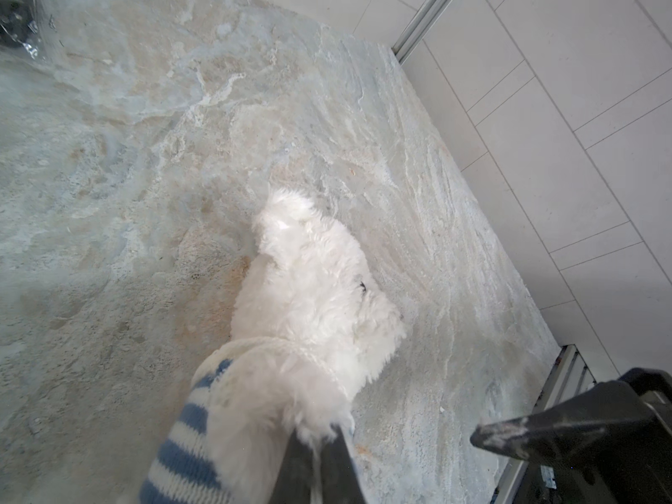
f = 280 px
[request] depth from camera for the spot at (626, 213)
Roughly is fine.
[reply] I'd estimate 0.53 meters.
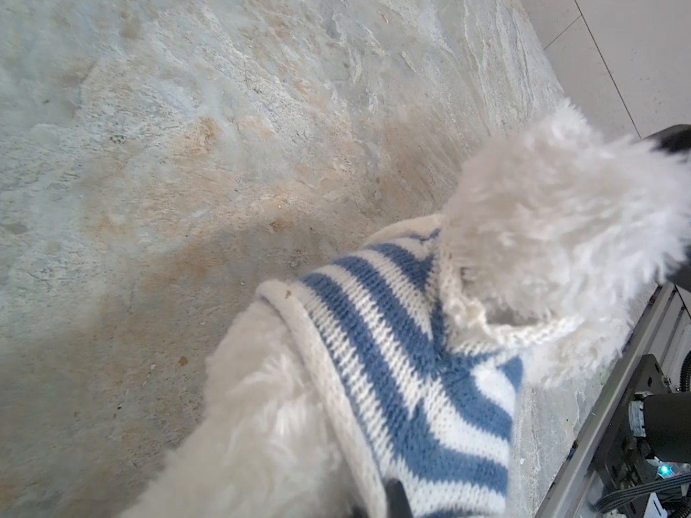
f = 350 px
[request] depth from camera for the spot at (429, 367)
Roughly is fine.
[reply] I'd estimate 0.09 meters.
